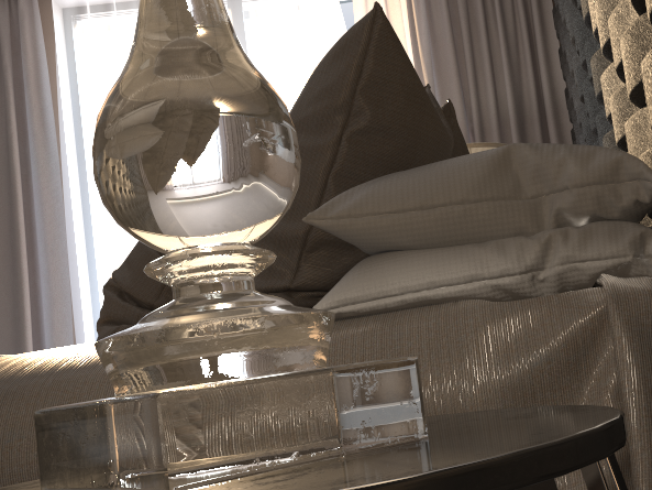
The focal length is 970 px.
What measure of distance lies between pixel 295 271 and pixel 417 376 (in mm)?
1043

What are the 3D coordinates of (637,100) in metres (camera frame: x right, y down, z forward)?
(0.52, -0.24, 1.56)

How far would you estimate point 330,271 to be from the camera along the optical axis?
162cm

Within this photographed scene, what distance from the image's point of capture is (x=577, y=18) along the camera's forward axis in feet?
9.42

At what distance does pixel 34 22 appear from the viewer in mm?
4918

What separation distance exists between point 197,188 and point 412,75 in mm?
1101

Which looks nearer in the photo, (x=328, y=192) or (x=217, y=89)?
(x=217, y=89)

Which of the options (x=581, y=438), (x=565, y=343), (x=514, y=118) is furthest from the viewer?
(x=514, y=118)

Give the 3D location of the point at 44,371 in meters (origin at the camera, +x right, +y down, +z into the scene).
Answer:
(-0.36, 0.17, 1.36)

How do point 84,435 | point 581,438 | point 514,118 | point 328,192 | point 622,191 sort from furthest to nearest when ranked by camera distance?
point 514,118 > point 328,192 > point 622,191 > point 84,435 > point 581,438

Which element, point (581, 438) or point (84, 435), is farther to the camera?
point (84, 435)

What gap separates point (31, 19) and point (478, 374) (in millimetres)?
4268

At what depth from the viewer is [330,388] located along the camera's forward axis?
1.80 feet

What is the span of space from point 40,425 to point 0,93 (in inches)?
178

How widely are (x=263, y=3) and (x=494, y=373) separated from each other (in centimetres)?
401

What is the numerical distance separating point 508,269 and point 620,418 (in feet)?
2.32

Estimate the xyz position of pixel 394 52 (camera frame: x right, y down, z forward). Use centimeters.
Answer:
(11, -31, 158)

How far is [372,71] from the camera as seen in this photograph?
62.2 inches

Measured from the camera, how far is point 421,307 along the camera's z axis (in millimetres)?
1255

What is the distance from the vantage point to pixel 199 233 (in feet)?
1.94

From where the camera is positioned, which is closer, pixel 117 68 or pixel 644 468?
pixel 644 468

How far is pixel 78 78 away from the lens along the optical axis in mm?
4870

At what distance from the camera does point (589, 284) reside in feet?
3.98
